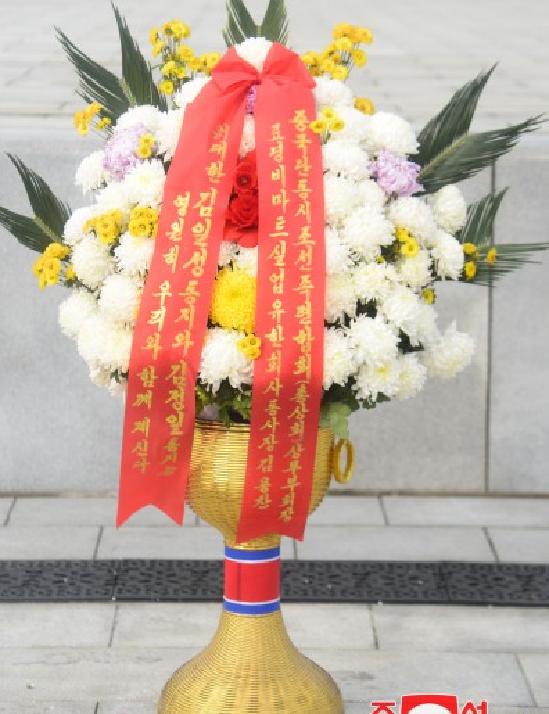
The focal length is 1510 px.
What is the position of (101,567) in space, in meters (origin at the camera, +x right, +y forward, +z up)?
(-0.60, 5.25, -0.73)

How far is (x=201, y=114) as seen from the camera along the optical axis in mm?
3713

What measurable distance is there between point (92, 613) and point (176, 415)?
1.42m

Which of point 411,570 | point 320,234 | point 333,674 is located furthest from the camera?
point 411,570

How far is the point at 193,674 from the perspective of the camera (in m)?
4.00

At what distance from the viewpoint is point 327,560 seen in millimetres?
5367

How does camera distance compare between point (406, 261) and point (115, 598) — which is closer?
point (406, 261)

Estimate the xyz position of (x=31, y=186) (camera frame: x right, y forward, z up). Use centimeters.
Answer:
(-64, 395, 45)

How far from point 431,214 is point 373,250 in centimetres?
24

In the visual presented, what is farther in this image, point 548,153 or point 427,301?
point 548,153

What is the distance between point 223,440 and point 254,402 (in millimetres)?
216

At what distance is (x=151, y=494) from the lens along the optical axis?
3.75 meters

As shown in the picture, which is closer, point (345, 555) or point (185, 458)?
point (185, 458)

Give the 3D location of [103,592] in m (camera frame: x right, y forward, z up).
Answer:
(-0.57, 5.02, -0.78)

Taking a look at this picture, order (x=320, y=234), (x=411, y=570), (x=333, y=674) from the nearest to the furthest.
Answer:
1. (x=320, y=234)
2. (x=333, y=674)
3. (x=411, y=570)

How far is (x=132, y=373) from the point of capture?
144 inches

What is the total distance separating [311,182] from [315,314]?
1.07ft

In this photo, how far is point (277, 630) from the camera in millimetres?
3972

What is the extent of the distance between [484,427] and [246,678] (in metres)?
2.40

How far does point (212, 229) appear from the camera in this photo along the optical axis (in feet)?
11.9

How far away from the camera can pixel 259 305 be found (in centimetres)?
359

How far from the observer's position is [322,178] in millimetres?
3663
